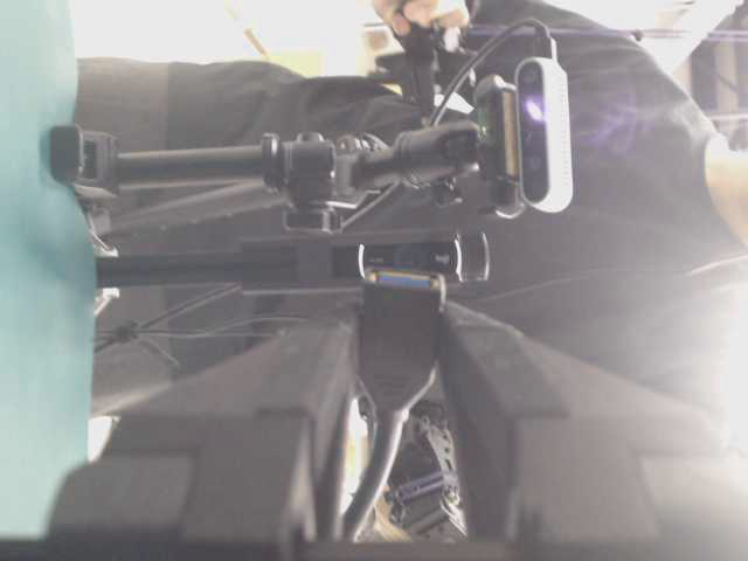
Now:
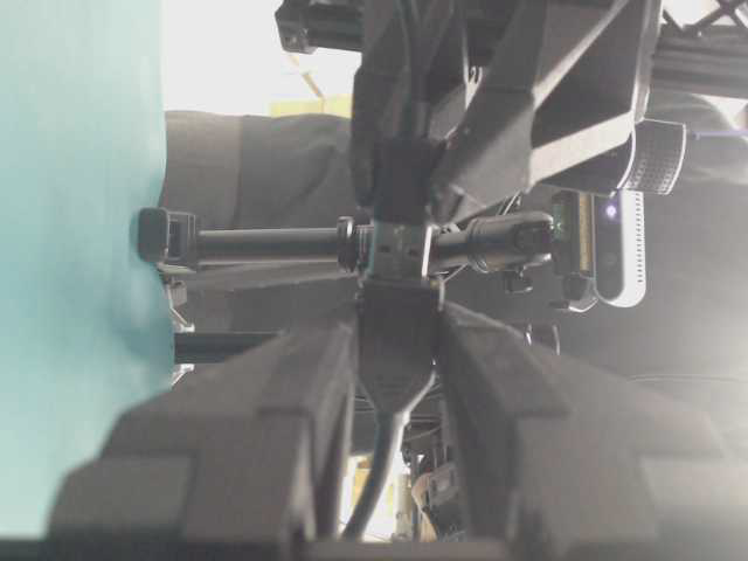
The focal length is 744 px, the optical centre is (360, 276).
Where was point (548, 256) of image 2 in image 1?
[476, 165]
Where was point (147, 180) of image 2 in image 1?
[58, 99]
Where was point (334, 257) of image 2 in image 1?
[260, 177]
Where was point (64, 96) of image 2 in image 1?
out of view
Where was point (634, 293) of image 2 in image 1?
[560, 198]
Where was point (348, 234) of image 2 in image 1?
[273, 151]
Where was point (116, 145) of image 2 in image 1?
[19, 57]
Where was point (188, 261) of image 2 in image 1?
[107, 183]
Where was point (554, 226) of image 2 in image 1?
[480, 132]
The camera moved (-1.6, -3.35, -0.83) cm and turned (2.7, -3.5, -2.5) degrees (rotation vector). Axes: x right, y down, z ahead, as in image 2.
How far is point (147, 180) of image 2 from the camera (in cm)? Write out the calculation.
Same point in image 1: (58, 99)
Lens distortion: small
Without the rotation = (58, 99) rotated by (-2.7, 3.5, 2.5) degrees = (119, 128)
Parallax in y = 128 - 180 = -52 px
Pixels from centre = 128 - 276 = -148 px
Depth = (focal length · move down - pixels from centre · move ahead) / parallax = (744 · (-3.35) - (-148) · (-0.83)) / (-52) = (-2492.4 - 122.84) / (-52) = -2615.24 / (-52) = 50.3 cm
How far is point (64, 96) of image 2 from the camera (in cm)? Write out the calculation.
Same point in image 1: out of view, so can't triangulate
Depth ≈ 39.3 cm
